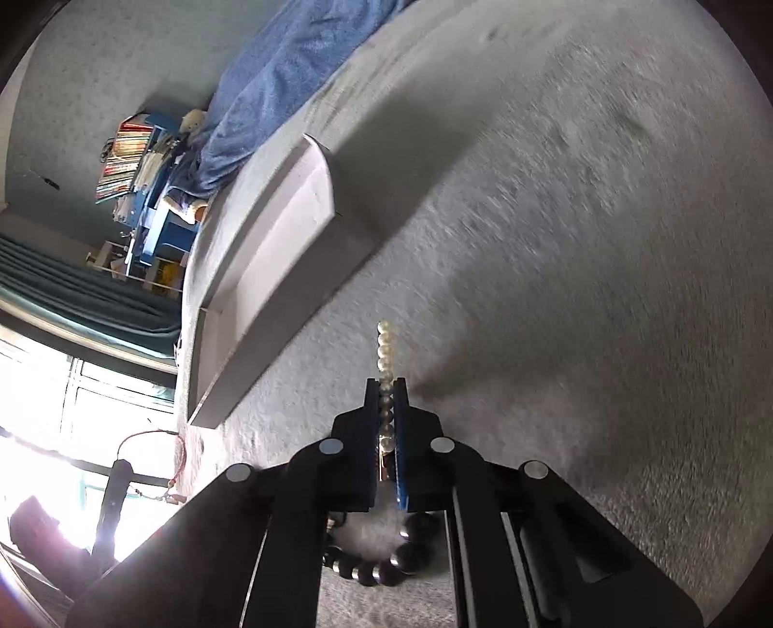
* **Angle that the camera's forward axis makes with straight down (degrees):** 48
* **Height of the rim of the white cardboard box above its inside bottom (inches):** 1.4
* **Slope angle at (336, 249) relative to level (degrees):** 89
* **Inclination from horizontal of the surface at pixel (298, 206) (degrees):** 3
